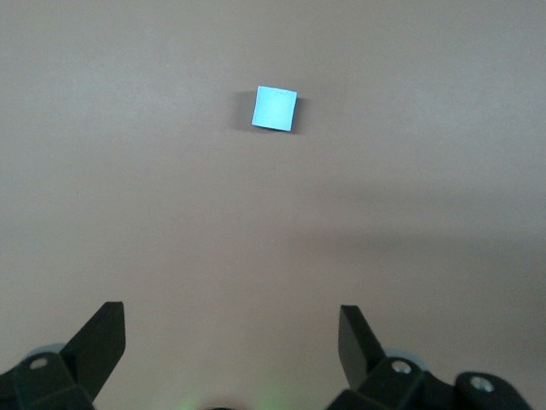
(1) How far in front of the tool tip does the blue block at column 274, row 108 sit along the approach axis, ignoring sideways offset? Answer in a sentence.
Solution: Depth-wise, along the approach, the blue block at column 274, row 108 lies in front of the fingers by 0.408 metres.
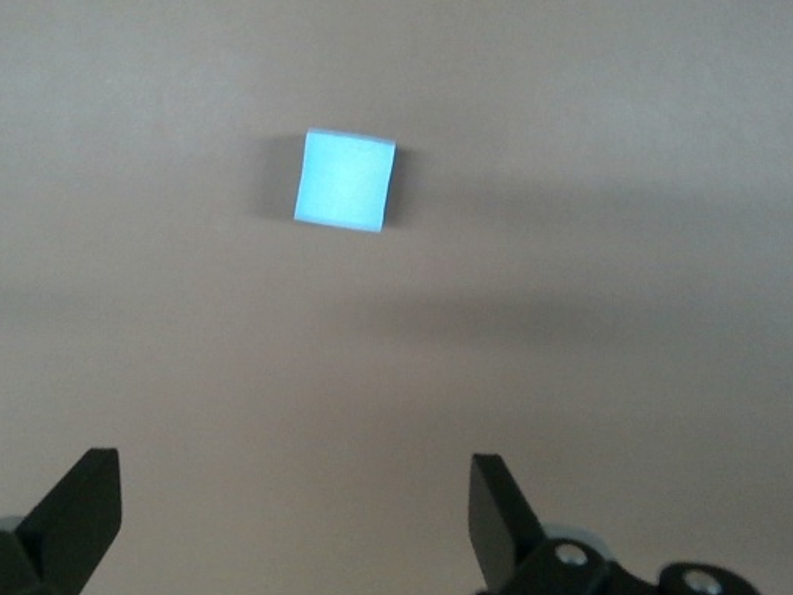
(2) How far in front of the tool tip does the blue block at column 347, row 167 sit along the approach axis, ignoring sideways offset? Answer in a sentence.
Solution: Depth-wise, along the approach, the blue block at column 347, row 167 lies in front of the fingers by 0.240 metres.
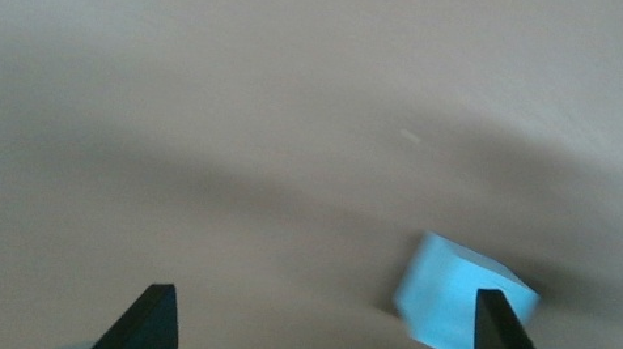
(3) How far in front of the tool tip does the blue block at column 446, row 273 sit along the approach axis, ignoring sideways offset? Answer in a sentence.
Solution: Depth-wise, along the approach, the blue block at column 446, row 273 lies in front of the fingers by 0.144 metres.
